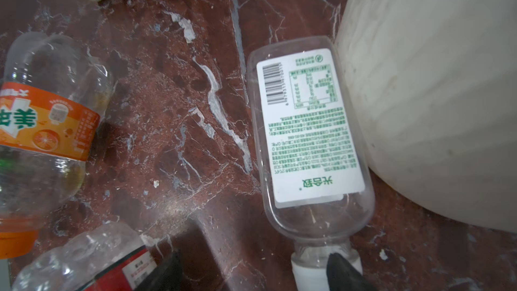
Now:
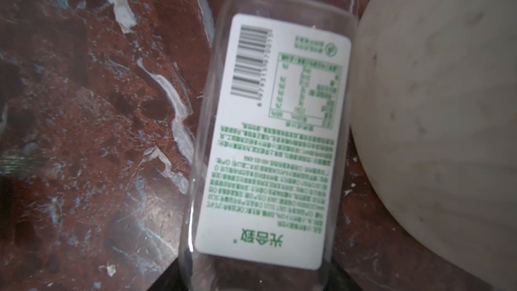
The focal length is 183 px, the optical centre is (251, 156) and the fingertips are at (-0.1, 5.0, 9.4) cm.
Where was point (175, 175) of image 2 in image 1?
[206, 125]
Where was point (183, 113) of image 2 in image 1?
[216, 87]
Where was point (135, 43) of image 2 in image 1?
[193, 48]
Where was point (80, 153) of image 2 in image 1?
[151, 109]
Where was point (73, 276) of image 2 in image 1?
[132, 185]
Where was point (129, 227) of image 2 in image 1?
[172, 156]
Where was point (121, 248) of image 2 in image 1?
[164, 169]
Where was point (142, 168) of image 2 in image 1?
[186, 120]
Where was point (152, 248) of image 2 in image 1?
[184, 172]
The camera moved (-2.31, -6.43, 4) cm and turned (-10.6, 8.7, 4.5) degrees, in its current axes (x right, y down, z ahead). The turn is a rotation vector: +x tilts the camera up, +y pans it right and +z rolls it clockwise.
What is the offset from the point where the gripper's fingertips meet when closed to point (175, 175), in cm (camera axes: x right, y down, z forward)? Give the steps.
Same point in image 1: (206, 125)
Lens distortion: small
Corrected for the turn = (206, 125) rotated by (10.6, -8.7, -4.5) degrees = (168, 91)
Parallax in y = 91 - 175 = -84 px
Pixels from centre = 91 - 156 = -65 px
Depth = (focal length * move down - pixels from centre * move ahead) / parallax = (183 * (-6.43) - (-65) * 4) / (-84) = (-1176.69 - (-260)) / (-84) = -916.69 / (-84) = 10.9 cm
Right of the camera = (x - centre x) * depth / focal length = (175 - 251) * 10.9 / 183 = -4.5 cm
Down from the camera = (y - centre y) * depth / focal length = (175 - 156) * 10.9 / 183 = 1.1 cm
From the fingertips = (right, down, depth) - fingertips = (-4.5, 1.1, 10.9) - (-0.1, 5.0, 9.4) = (-4.4, -3.9, 1.5) cm
Between the fingers? no
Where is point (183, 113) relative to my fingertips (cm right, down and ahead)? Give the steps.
Same point in image 1: (216, 87)
Lens distortion: small
Corrected for the turn = (216, 87) rotated by (10.6, -8.7, -4.5) degrees = (173, 45)
Parallax in y = 45 - 113 = -68 px
Pixels from centre = 45 - 156 = -111 px
Depth = (focal length * move down - pixels from centre * move ahead) / parallax = (183 * (-6.43) - (-111) * 4) / (-68) = (-1176.69 - (-444)) / (-68) = -732.69 / (-68) = 10.8 cm
Right of the camera = (x - centre x) * depth / focal length = (183 - 251) * 10.8 / 183 = -4.0 cm
Down from the camera = (y - centre y) * depth / focal length = (113 - 156) * 10.8 / 183 = -2.5 cm
From the fingertips = (right, down, depth) - fingertips = (-4.0, -2.5, 10.8) - (-0.1, 5.0, 9.4) = (-3.9, -7.5, 1.4) cm
Between the fingers? no
